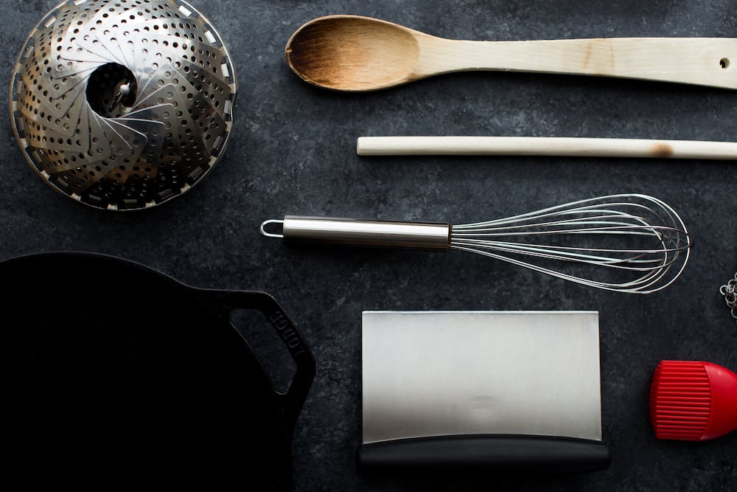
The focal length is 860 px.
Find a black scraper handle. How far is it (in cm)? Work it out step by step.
Location: (488, 453)
Edge pixels: (358, 453), (608, 453)
Size in the image = 608 − 358 = 250 px
Real size ≈ 15.7 cm
Distance from the camera = focal length × real size ÷ size in the image = 860 × 15.7 ÷ 250 = 54.0 cm
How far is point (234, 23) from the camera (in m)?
0.565
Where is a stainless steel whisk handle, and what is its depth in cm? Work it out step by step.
Location: (360, 231)
Edge pixels: (262, 227), (449, 236)
Size in the image = √((449 − 262)² + (236 − 227)²) = 187 px
Real size ≈ 11.6 cm
Distance from the camera = focal length × real size ÷ size in the image = 860 × 11.6 ÷ 187 = 53.3 cm
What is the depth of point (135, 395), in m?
0.533
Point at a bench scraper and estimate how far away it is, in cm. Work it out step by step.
Location: (482, 391)
Edge pixels: (362, 384), (599, 395)
Size in the image = √((599 − 362)² + (395 − 384)²) = 237 px
Real size ≈ 15.5 cm
Distance from the camera = focal length × real size ÷ size in the image = 860 × 15.5 ÷ 237 = 56.2 cm
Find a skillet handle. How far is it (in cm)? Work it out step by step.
Location: (282, 330)
Edge pixels: (233, 291), (309, 390)
Size in the image = √((309 − 233)² + (390 − 291)²) = 125 px
Real size ≈ 7.3 cm
Distance from the camera = focal length × real size ÷ size in the image = 860 × 7.3 ÷ 125 = 50.2 cm
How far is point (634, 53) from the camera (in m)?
0.561
